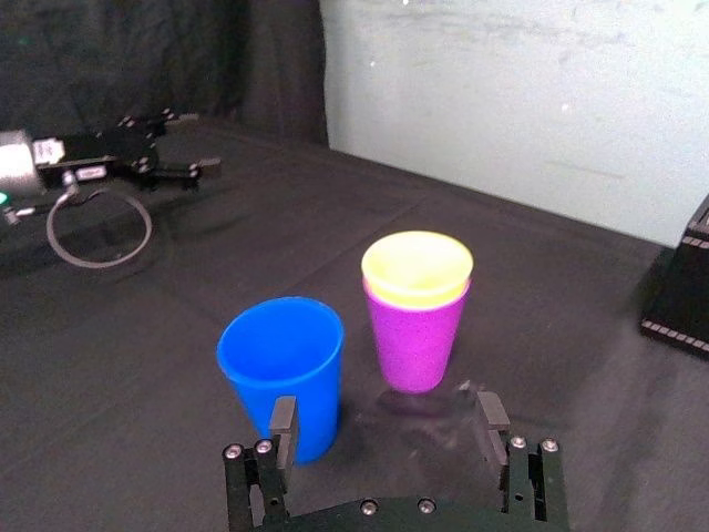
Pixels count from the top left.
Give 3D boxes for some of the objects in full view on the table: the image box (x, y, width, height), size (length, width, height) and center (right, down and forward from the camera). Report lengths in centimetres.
purple plastic cup: [363, 279, 107, 114]; [5.8, 1.8, 7.7]; [3.7, 5.4, 26.9] cm

